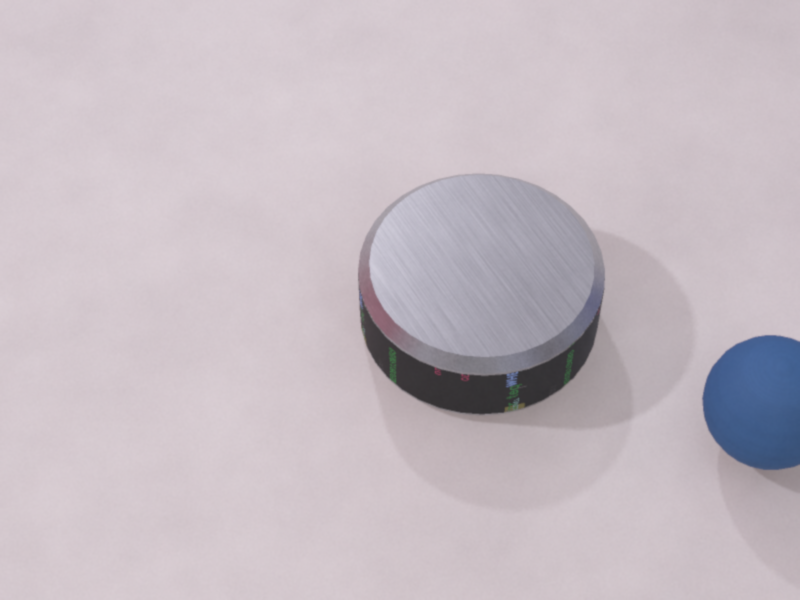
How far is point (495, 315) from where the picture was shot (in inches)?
20.84

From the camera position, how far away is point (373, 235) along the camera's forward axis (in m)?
0.55

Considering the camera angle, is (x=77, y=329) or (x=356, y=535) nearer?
(x=356, y=535)

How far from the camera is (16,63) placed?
64.4 cm

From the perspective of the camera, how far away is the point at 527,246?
1.790 feet

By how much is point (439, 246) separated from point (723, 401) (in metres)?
0.11

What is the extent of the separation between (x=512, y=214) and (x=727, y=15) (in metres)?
0.17

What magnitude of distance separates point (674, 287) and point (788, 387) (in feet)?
0.28

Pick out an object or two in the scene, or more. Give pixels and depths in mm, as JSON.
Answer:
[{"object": "can", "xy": [480, 293], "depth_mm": 535}]

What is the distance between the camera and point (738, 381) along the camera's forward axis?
509mm

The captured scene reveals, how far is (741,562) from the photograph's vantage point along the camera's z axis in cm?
51.6

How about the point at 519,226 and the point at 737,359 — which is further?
the point at 519,226

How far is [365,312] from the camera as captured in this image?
1.773 feet

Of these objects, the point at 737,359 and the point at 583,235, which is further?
the point at 583,235

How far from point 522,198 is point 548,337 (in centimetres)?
5.9

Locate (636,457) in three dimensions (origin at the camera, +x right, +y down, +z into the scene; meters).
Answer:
(0.080, 0.054, 0.538)

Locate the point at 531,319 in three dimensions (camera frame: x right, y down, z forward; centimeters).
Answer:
(4.4, 0.7, 52.8)

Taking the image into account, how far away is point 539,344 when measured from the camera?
1.715 feet
